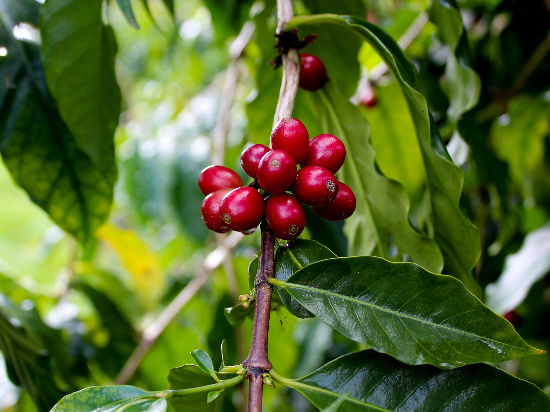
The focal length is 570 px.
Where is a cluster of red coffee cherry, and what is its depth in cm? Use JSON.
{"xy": [276, 184], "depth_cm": 18.4}
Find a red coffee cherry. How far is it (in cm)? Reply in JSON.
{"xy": [242, 208], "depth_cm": 18.2}
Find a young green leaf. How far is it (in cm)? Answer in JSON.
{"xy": [432, 152], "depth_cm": 21.4}
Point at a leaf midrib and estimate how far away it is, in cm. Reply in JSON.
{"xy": [388, 310], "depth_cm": 18.3}
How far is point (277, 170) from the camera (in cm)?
18.0
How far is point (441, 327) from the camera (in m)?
0.179
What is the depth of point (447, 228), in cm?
22.9
